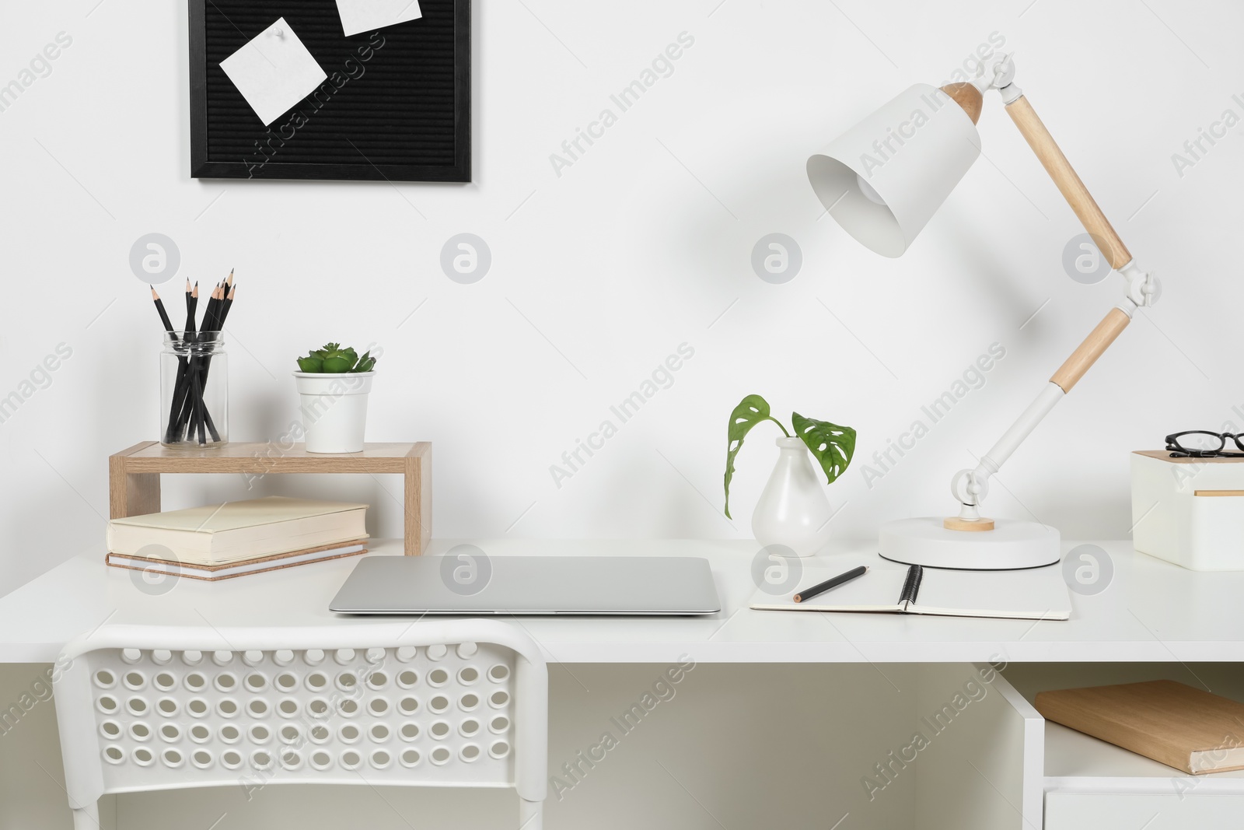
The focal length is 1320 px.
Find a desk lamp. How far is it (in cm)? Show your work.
Position in the image: (893, 215)
Edge pixels: (927, 85), (1009, 566)
Span in the image = √((1009 − 927)² + (566 − 85)²) = 488 px
Real span ≈ 43.6 cm
Distance from the camera = focal length × real span ÷ span in the image = 1320 × 43.6 ÷ 488 = 117.9 cm
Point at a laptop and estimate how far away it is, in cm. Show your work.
Position in the image: (530, 586)
Edge pixels: (340, 590), (713, 586)
Span in the image = √((713 − 340)² + (590 − 586)²) = 373 px
Real span ≈ 31.1 cm
Distance from the camera = focal length × real span ÷ span in the image = 1320 × 31.1 ÷ 373 = 110.1 cm
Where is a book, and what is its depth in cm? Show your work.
Position in the image: (931, 593)
Edge pixels: (756, 593), (1070, 597)
Span in the image = √((1070 − 756)² + (597 − 593)²) = 314 px
Real span ≈ 25.8 cm
Distance from the camera = focal length × real span ÷ span in the image = 1320 × 25.8 ÷ 314 = 108.5 cm
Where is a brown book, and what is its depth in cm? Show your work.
Position in the image: (238, 566)
Edge pixels: (106, 564), (365, 551)
Span in the image = √((365 − 106)² + (564 − 551)²) = 259 px
Real span ≈ 23.1 cm
Distance from the camera = focal length × real span ÷ span in the image = 1320 × 23.1 ÷ 259 = 117.7 cm
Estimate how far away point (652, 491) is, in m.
1.387
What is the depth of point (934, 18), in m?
1.364
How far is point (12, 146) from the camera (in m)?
1.334
